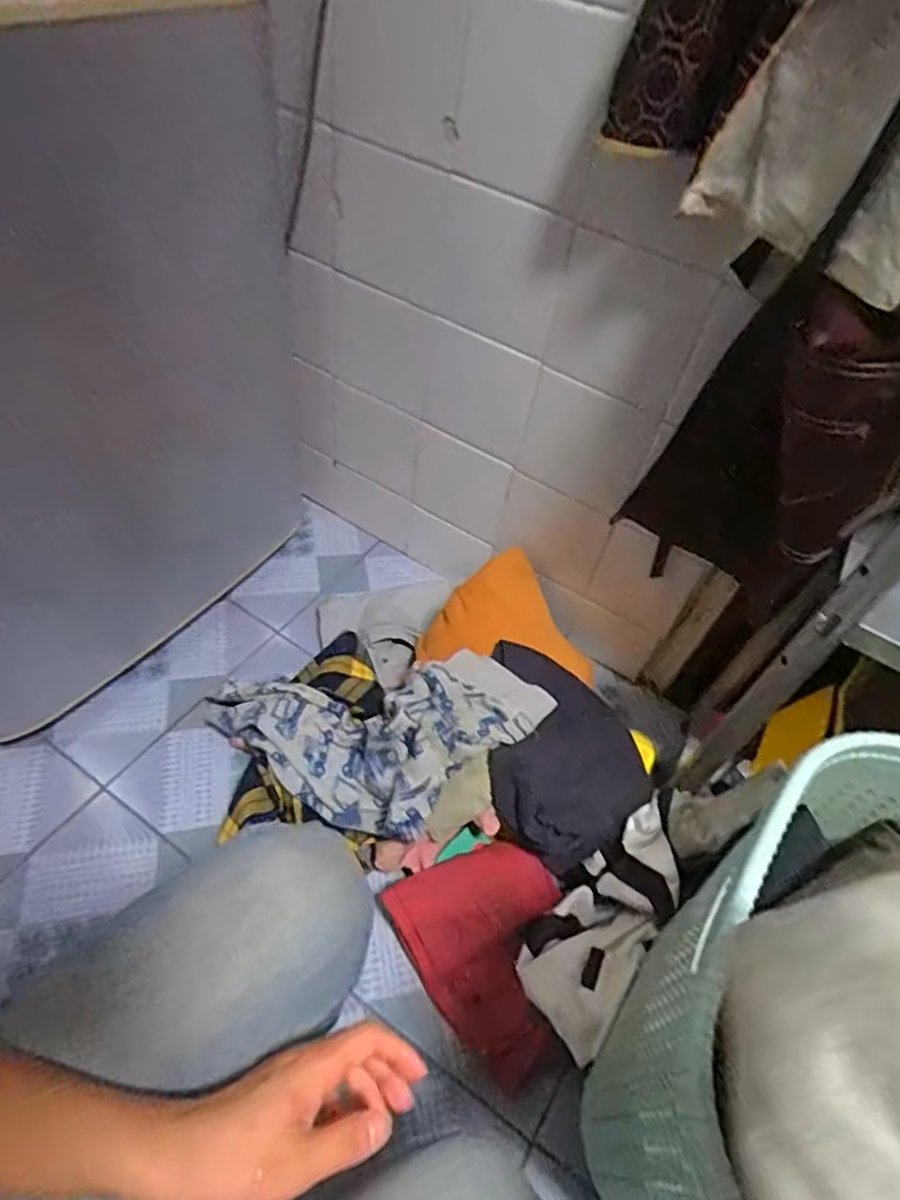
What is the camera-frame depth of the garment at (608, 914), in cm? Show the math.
Edge pixels: (666, 799), (545, 1019)
Physical size parallel to the image plane ~ 25.9 cm
Size in pixels = sqrt((666 - 545)**2 + (1019 - 799)**2) = 251 px
Focal length ~ 660 px
Depth = focal length * physical size / size in pixels = 660 * 25.9 / 251 = 68.1 cm
